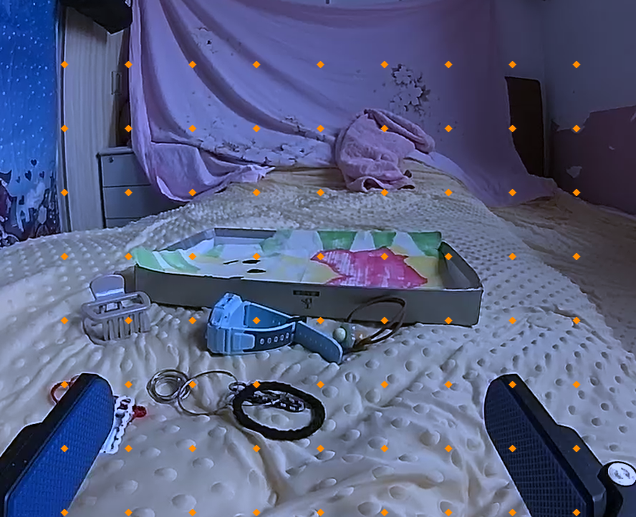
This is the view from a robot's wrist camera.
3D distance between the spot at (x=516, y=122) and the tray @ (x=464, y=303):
1.72 metres
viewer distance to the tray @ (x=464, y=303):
0.38 metres
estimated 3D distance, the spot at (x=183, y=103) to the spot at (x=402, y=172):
0.90 metres
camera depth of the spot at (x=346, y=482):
0.20 metres
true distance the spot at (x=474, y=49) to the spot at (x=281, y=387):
1.95 metres
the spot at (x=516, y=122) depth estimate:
1.78 metres
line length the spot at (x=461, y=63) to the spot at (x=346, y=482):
1.96 metres
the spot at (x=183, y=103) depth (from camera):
1.62 metres
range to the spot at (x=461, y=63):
1.77 metres
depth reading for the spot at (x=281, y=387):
0.28 metres
